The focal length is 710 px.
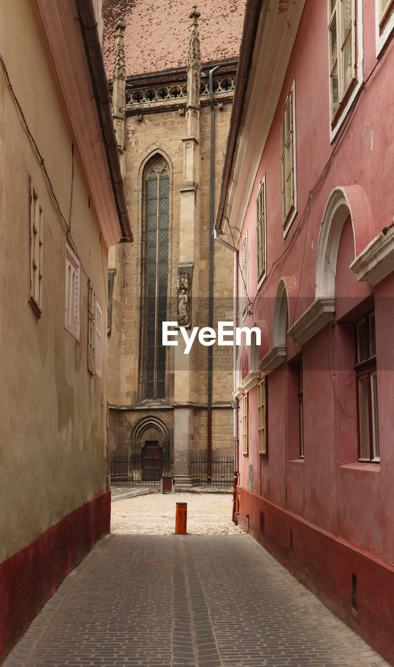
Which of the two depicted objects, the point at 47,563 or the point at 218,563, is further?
the point at 218,563

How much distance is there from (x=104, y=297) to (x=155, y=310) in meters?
18.5

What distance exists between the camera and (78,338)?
9.94 m

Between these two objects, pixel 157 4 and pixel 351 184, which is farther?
pixel 157 4

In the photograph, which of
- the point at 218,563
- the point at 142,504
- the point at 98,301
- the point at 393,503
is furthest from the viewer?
the point at 142,504

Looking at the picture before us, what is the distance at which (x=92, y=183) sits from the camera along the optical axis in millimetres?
11461

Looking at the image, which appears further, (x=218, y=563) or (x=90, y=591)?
(x=218, y=563)

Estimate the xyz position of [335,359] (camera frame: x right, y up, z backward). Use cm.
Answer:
(132, -25, -680)

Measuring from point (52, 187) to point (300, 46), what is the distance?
3.61m

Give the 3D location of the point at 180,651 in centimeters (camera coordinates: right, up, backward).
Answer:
(-12, -242, -545)

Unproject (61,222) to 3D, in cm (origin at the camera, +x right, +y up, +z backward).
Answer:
(-161, 131, -845)

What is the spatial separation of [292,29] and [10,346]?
19.7 ft

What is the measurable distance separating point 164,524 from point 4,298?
37.9 ft

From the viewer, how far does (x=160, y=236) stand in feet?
110

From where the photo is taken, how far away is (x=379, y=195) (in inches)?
211

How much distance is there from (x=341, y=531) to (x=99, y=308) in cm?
775

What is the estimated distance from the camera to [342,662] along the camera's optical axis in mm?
5066

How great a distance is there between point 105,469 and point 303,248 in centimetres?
695

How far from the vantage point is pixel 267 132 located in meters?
12.0

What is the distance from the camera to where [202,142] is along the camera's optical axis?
107ft

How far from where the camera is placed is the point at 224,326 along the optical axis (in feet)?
104

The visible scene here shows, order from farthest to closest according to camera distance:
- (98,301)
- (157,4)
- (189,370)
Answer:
(157,4), (189,370), (98,301)

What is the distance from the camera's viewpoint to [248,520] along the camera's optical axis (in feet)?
45.8
